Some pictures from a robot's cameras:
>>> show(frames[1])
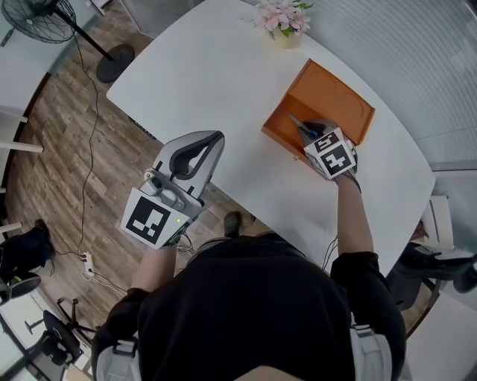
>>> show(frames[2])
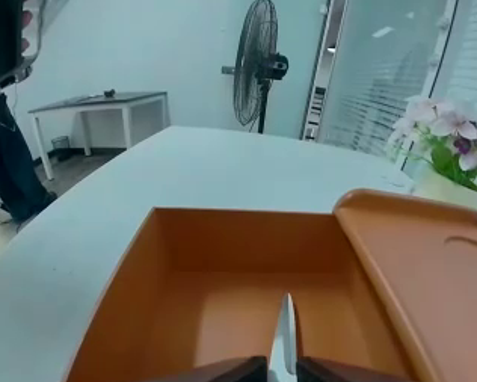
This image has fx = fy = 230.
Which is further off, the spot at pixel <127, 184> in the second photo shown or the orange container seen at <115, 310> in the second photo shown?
The spot at pixel <127, 184> in the second photo shown

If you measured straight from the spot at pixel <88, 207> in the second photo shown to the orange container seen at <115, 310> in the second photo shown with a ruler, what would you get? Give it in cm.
Roughly 20.6 cm

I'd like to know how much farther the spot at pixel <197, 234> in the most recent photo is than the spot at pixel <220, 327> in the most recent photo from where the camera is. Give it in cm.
Roughly 2.8 cm

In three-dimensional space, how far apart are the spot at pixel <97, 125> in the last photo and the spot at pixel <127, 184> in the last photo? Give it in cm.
Roughly 301.6 cm

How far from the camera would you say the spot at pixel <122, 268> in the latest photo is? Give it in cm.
Roughly 10.2 cm

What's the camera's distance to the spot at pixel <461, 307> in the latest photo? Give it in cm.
Roughly 6.5 cm

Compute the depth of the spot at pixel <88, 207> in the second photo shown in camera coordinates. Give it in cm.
Roughly 25.5 cm

